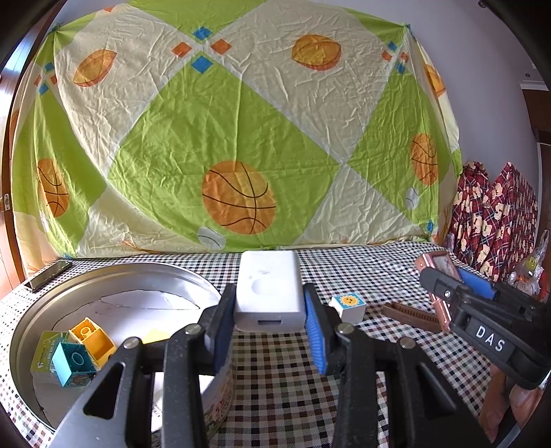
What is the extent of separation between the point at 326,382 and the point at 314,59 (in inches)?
23.53

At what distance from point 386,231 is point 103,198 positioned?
2.418ft

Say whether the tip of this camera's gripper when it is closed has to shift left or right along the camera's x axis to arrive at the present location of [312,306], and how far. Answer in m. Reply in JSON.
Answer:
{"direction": "right", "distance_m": 0.021}

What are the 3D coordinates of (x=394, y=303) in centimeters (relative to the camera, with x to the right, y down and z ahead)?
(18.5, 10.1, 26.2)

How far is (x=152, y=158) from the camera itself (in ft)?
1.207

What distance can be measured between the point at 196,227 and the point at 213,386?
380 millimetres

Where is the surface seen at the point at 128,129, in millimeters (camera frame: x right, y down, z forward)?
(-301, -227, 334)

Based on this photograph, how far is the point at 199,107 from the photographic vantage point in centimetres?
35.6

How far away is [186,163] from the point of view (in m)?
0.387

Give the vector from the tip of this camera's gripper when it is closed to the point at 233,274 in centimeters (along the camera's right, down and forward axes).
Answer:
(-6.8, 3.8, 25.9)

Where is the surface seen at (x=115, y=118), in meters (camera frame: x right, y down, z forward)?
(-0.338, -0.257, 0.316)

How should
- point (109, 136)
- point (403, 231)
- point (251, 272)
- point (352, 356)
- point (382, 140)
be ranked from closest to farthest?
point (352, 356)
point (251, 272)
point (109, 136)
point (382, 140)
point (403, 231)

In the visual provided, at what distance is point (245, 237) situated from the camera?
0.469 m

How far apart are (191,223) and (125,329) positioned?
27.6cm

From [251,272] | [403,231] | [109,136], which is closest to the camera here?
[251,272]

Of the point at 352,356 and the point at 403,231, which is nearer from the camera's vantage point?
the point at 352,356

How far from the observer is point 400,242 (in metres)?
0.513

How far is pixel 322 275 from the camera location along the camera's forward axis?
1.270 ft

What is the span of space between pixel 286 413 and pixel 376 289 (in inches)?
10.61

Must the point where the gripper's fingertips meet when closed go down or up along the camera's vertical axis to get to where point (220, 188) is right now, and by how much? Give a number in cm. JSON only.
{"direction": "up", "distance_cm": 13.1}

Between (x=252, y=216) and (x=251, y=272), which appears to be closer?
(x=251, y=272)

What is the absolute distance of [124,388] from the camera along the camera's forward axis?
4.1cm

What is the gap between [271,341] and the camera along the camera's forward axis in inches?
8.96

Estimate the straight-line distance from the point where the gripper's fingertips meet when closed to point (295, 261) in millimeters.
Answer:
26

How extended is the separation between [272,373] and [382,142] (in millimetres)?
548

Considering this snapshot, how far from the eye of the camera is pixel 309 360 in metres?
0.196
